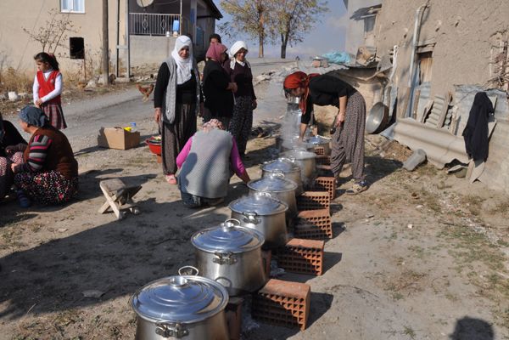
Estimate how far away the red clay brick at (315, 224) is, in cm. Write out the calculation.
Edge pixels: (294, 224), (332, 224)
Real size ≈ 35.9 cm
Size in pixels = 332 − 294 = 38 px
Focal length ≈ 440 px
Depth = focal length × real size ÷ size in pixels = 440 × 35.9 ÷ 38 = 415.7 cm
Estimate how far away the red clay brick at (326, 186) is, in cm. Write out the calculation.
Edge pixels: (331, 176), (331, 198)
Real size ≈ 27.2 cm
Size in pixels = 198 − 176 = 22 px
Depth = focal length × real size ÷ size in pixels = 440 × 27.2 ÷ 22 = 544.0 cm
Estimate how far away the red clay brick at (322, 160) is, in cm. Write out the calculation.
Edge pixels: (315, 160), (330, 160)
Real size ≈ 20.2 cm
Size in pixels = 330 − 315 = 15 px
Depth = focal length × real size ÷ size in pixels = 440 × 20.2 ÷ 15 = 592.5 cm
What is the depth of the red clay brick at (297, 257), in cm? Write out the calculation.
Edge pixels: (276, 257), (323, 257)
Real size ≈ 38.0 cm
Size in pixels = 323 − 276 = 47 px
Depth = focal length × real size ÷ size in pixels = 440 × 38.0 ÷ 47 = 355.7 cm
